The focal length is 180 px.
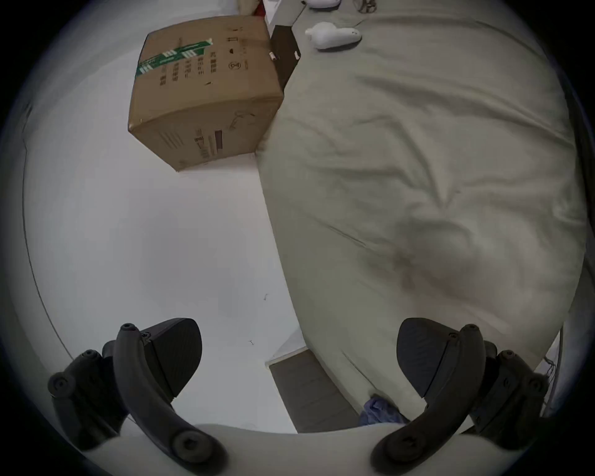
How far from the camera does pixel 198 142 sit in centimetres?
58.3

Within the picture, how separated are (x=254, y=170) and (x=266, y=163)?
40.1cm

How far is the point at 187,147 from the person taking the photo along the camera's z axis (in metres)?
0.582

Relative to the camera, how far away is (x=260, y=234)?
3.574 feet

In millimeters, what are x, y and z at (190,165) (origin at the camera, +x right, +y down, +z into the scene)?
(-605, -413, 822)

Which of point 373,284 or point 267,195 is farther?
point 267,195

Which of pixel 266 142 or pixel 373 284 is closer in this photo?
pixel 373 284

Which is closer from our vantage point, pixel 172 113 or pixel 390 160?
pixel 390 160

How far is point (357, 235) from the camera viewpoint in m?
0.314

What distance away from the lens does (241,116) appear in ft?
1.644

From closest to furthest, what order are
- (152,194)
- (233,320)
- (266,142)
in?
(266,142), (152,194), (233,320)

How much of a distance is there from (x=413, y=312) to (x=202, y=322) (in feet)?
3.967

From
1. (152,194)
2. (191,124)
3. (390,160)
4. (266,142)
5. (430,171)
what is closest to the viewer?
(430,171)

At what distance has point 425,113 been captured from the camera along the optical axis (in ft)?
0.401

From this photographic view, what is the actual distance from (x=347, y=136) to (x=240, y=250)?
948mm

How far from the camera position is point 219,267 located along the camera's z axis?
1.012 meters

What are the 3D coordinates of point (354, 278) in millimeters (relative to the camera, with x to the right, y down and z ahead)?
(126, 89, 370)

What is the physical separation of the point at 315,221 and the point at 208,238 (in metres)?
0.777

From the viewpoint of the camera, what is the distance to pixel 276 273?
1154 millimetres

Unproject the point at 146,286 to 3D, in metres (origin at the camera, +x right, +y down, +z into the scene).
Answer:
(-0.971, 0.307, 0.830)

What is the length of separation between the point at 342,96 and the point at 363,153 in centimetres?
10.1

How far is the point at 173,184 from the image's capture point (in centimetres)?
85.0

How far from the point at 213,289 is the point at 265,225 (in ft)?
1.745
